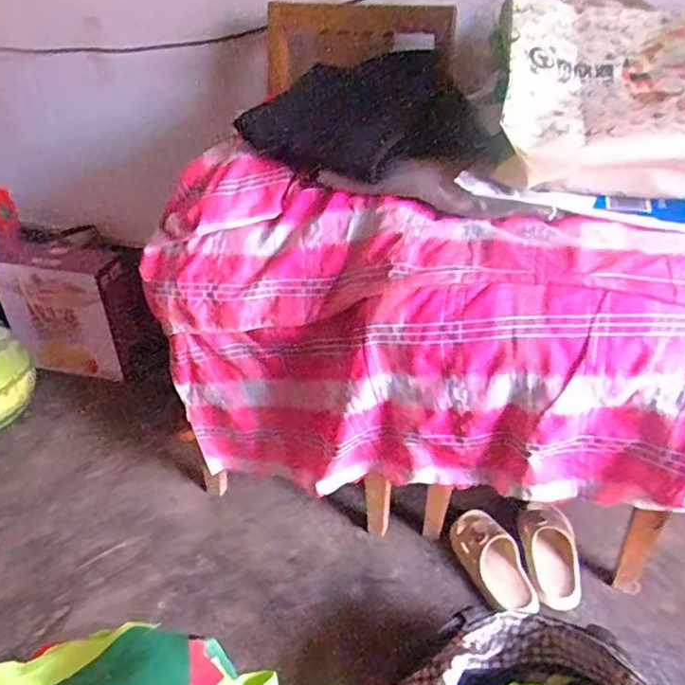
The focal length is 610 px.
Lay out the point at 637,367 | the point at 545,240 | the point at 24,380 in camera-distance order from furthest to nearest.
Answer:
the point at 24,380 > the point at 545,240 > the point at 637,367

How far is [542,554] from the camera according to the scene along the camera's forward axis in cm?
108.4

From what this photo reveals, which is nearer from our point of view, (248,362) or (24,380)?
(248,362)

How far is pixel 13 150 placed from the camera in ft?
5.237

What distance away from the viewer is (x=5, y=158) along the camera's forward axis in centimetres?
161.3

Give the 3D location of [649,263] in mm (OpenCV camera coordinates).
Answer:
(363, -92, 723)

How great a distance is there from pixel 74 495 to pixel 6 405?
27.3 cm

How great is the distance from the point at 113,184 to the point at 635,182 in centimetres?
122.8

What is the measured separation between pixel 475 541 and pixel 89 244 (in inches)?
49.72

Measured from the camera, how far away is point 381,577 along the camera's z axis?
3.585 feet

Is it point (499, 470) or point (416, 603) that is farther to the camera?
point (416, 603)

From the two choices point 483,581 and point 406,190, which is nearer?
point 406,190

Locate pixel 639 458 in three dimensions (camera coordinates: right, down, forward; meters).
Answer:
(0.366, 0.143, 0.744)

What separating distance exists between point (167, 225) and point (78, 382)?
0.641 meters

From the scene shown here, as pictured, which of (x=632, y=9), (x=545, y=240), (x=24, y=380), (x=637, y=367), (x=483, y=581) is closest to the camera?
(x=637, y=367)

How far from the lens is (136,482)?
122.0 centimetres

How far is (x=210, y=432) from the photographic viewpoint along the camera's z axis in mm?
1104

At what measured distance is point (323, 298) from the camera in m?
0.892

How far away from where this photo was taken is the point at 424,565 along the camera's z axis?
1.091m

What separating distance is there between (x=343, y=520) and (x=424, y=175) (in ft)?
2.217

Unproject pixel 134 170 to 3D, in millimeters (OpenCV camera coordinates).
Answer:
(-514, -423, 1527)

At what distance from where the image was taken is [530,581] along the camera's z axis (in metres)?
1.060

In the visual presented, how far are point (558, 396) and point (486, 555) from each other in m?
0.444
